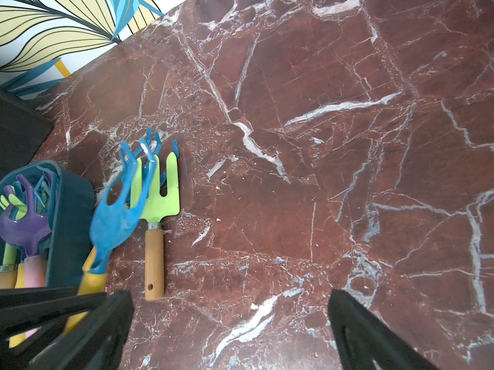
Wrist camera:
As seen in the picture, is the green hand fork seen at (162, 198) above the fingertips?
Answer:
yes
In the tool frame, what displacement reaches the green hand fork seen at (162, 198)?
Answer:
9.7 cm left / 6.4 cm down / 19.2 cm forward
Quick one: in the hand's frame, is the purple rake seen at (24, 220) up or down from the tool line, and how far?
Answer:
9.3 cm down
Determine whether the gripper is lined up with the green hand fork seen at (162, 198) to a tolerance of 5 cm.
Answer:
no
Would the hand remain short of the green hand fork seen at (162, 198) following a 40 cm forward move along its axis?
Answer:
no
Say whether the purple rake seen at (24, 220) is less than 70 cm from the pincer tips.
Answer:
yes
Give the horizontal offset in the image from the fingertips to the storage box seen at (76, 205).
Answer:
22.7 cm left
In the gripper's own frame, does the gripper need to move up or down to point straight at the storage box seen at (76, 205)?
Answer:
down
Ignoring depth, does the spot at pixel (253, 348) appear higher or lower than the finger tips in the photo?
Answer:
lower
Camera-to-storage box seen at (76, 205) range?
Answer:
30.7 cm
